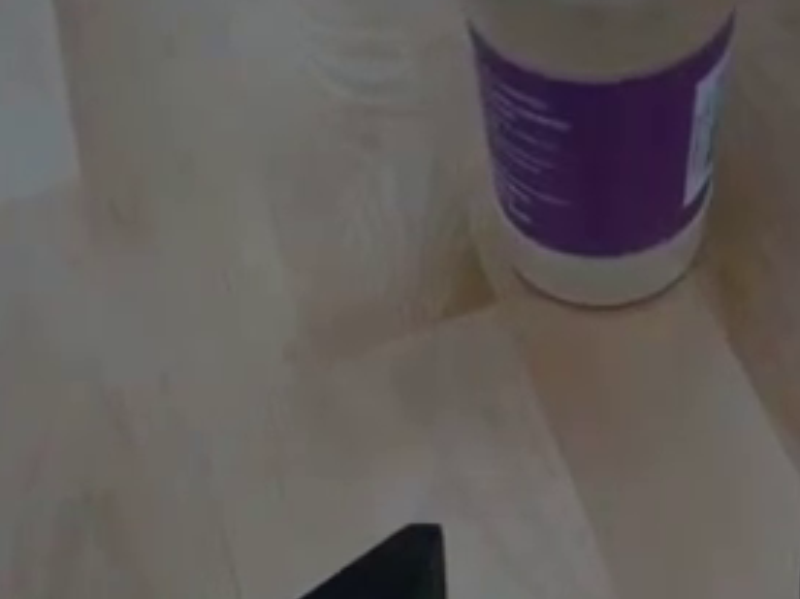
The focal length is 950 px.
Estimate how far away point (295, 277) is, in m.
0.222
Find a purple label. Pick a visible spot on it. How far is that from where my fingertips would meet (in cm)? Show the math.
Where the fingertips would meet: at (627, 562), depth ≈ 10.9 cm
Purple label: at (600, 146), depth ≈ 15.8 cm
Forward = object depth − fingertip depth = 15.8 − 10.9 = 4.9 cm
Right of the fingertips ≈ 0.0 cm
Down from the fingertips ≈ -6.1 cm
Straight-line distance = √(forward² + right² + down²) = √(4.9² + 0.0² + (-6.1)²) = 7.8 cm
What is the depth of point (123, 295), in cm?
22.3
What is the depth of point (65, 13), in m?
0.268
